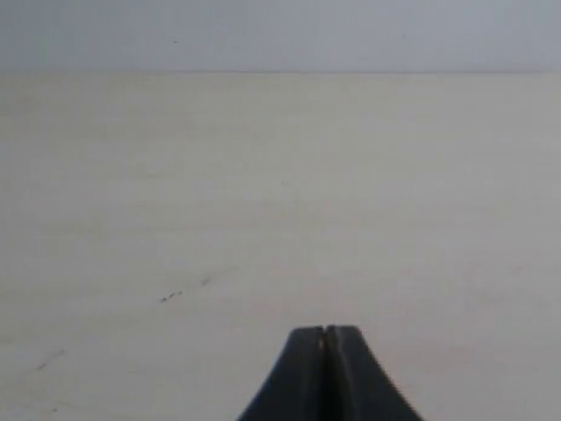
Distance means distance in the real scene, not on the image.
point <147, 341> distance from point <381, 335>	14 cm
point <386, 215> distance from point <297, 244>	8 cm
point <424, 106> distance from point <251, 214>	26 cm
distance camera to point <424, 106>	62 cm
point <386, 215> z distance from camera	45 cm
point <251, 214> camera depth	45 cm
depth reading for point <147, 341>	35 cm
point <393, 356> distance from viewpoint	34 cm
